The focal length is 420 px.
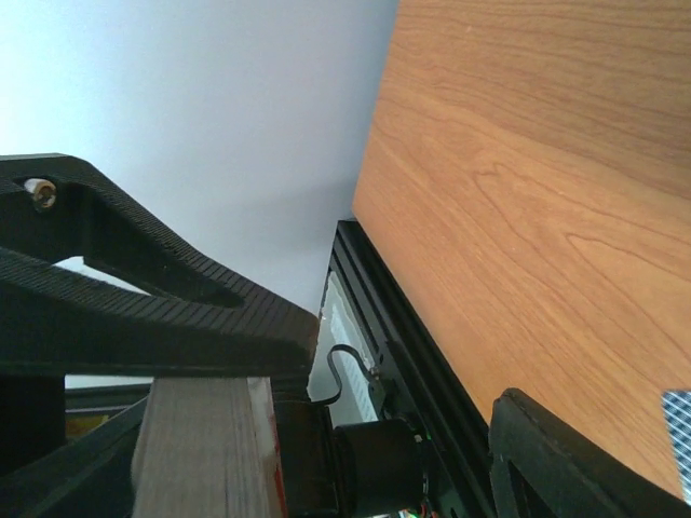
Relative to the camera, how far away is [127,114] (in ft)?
1.366

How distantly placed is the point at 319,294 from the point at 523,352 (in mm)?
399

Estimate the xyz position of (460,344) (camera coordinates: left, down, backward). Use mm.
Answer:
(-75, 57, -278)

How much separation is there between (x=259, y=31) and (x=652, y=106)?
35.6 cm

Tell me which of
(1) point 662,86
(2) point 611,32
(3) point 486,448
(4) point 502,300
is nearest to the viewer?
(1) point 662,86

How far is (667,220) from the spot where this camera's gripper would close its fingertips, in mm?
141

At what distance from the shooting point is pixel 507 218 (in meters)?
0.238

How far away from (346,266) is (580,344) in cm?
33.5

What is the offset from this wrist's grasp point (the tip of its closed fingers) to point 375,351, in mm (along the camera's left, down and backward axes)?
(-27, 56, -315)

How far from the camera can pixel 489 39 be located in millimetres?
257

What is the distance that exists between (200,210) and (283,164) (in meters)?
0.111

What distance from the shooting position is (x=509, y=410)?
0.260ft

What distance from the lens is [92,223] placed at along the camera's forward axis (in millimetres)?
95

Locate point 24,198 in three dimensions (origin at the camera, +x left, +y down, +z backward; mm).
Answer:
(62, -12, -80)

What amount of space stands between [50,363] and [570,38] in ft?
0.778

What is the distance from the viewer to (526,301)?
0.733 feet

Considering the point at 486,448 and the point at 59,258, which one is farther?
the point at 486,448

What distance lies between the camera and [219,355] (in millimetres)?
68

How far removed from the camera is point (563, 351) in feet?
0.655

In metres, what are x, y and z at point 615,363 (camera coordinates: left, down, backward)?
(-0.112, 0.043, -0.174)

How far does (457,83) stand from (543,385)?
201 mm

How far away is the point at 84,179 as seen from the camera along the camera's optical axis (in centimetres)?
9.4

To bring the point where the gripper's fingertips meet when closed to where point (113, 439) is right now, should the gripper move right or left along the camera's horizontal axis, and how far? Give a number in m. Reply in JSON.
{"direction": "left", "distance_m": 0.037}

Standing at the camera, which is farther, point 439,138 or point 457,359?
point 439,138

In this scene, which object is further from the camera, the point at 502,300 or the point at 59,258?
the point at 502,300

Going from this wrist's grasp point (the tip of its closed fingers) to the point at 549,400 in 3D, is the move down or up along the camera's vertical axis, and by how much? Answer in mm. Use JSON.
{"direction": "down", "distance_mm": 36}

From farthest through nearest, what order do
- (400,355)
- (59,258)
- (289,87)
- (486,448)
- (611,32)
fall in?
(289,87) → (400,355) → (486,448) → (611,32) → (59,258)
